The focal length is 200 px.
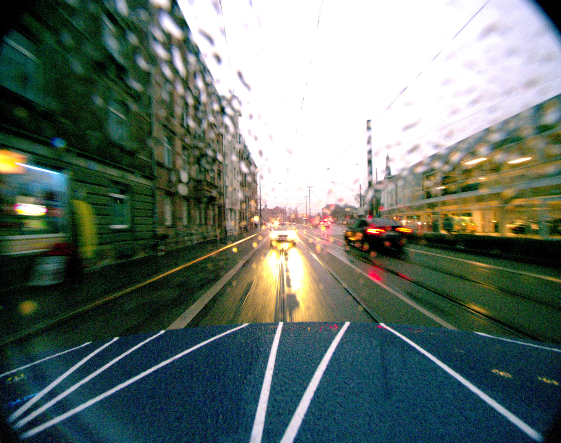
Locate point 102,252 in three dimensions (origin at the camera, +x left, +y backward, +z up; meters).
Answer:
(6.68, -7.34, -1.08)

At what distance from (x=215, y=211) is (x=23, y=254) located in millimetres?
14715

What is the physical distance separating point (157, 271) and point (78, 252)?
2.50m

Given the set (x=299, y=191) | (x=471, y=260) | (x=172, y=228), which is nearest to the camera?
(x=471, y=260)

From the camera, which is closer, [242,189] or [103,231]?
[103,231]

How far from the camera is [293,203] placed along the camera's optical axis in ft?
143

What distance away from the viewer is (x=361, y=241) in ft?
31.8

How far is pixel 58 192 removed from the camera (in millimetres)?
6340

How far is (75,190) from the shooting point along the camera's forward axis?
21.1 feet

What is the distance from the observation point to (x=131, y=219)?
8.89m

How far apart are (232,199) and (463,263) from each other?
22210 millimetres

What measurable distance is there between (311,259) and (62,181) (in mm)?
9170

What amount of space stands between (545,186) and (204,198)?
1981 cm

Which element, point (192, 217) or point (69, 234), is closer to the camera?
point (69, 234)

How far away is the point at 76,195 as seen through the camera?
21.2 feet

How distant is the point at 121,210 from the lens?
29.0ft

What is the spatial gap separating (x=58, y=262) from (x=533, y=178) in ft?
65.2

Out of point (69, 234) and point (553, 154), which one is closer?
point (69, 234)

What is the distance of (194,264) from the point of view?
8.36 meters

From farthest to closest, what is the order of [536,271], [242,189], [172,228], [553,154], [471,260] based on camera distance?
[242,189] → [553,154] → [172,228] → [471,260] → [536,271]

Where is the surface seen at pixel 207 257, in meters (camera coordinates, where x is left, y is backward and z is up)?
(3.72, -9.90, -1.72)

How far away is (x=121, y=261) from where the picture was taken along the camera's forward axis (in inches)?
328

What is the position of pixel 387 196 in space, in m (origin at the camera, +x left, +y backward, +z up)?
(-17.37, -32.27, 4.47)
